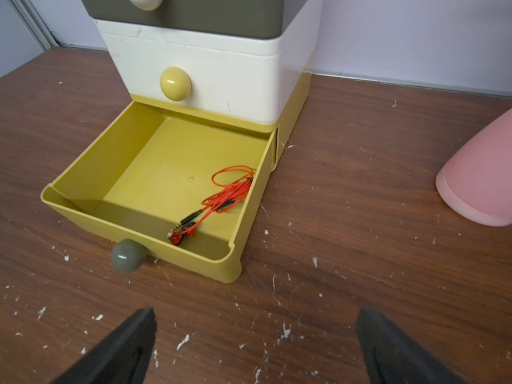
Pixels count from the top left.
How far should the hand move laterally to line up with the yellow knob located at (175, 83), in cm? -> 7.2 centimeters left
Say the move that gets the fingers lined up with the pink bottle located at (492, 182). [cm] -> 23.3 centimeters right, then 0.6 centimeters up
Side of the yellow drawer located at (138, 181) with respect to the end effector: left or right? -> left
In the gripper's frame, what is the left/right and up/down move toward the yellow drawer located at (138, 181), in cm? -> 14.8 centimeters left, then 2.5 centimeters down
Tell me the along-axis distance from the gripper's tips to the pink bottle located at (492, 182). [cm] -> 13.3 centimeters
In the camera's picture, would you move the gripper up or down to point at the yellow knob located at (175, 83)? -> up
